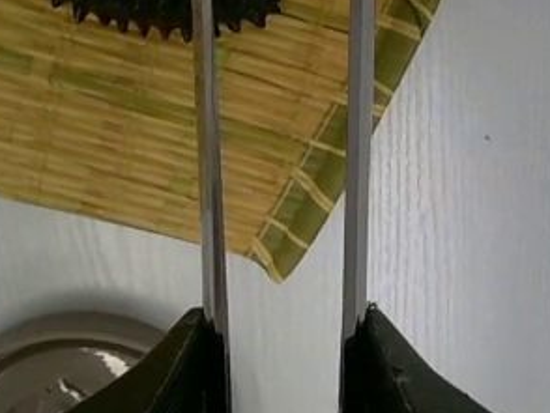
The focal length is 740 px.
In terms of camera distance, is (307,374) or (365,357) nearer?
(365,357)

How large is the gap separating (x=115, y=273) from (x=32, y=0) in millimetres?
102

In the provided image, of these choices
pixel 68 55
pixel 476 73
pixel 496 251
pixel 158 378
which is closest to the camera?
pixel 158 378

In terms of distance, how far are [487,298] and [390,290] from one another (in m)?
0.040

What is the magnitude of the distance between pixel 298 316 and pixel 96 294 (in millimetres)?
78

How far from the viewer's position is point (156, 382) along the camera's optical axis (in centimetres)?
10.1

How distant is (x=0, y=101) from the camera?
232mm

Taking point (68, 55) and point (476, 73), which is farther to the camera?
point (476, 73)

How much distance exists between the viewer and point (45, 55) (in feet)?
0.764

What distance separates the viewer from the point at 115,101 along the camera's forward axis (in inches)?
9.40

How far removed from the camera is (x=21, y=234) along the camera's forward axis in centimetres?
27.0

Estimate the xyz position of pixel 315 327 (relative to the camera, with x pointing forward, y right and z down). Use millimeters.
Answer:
(289, 16, 48)

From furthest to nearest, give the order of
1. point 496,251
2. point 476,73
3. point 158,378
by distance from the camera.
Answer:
1. point 496,251
2. point 476,73
3. point 158,378

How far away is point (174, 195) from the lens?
0.244 metres

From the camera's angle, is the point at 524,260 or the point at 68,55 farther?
the point at 524,260

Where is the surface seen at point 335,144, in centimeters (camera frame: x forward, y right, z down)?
(23.5, 2.0, -2.0)

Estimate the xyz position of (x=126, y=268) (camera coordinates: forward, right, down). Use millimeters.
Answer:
(277, -55, 23)

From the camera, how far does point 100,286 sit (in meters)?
0.278

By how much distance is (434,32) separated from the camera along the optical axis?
0.258m

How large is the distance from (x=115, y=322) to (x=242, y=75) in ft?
0.349

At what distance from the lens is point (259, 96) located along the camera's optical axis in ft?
0.788

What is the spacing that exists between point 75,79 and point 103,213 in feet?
0.145

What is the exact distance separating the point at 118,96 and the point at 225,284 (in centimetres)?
8.1
